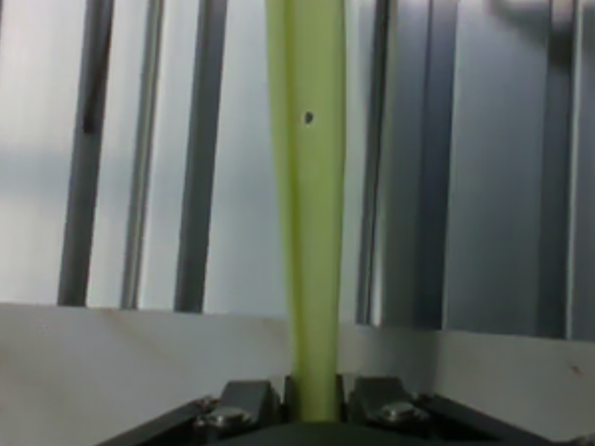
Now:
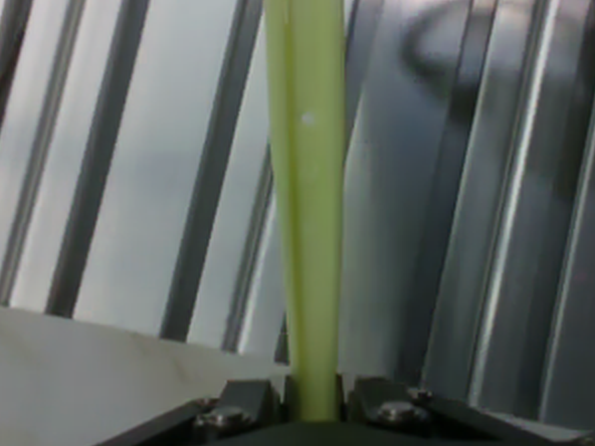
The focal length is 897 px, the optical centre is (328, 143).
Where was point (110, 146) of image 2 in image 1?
[212, 143]
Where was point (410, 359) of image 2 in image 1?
[548, 313]
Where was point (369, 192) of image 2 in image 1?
[479, 151]
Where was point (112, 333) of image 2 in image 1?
[242, 328]
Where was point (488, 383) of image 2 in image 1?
out of view
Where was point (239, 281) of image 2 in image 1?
[362, 259]
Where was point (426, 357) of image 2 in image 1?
[564, 309]
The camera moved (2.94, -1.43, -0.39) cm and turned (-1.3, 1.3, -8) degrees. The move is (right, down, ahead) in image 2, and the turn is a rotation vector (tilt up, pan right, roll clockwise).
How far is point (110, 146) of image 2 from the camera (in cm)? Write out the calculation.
Same point in image 1: (212, 143)
Lens distortion: small
With the camera's turn undone = (212, 143) rotated by (1.3, -1.3, 8) degrees = (194, 105)
Disparity in x = 194 - 110 = 84 px
Pixels from centre = 194 - 328 = -134 px
Depth = (focal length · move right - pixels from centre · move ahead) / disparity = (897 · 2.94 - (-134) · (-0.39)) / 84 = (2637.18 - 52.26) / 84 = 2584.92 / 84 = 30.8 cm
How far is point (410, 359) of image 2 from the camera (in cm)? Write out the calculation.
Same point in image 1: (548, 313)
Lens distortion: small
With the camera's turn undone = (548, 313) rotated by (1.3, -1.3, 8) degrees = (502, 319)
Disparity in x = 502 - 410 = 92 px
Pixels from centre = 502 - 328 = 174 px
Depth = (focal length · move right - pixels from centre · move ahead) / disparity = (897 · 2.94 - 174 · (-0.39)) / 92 = (2637.18 - (-67.86)) / 92 = 2705.04 / 92 = 29.4 cm
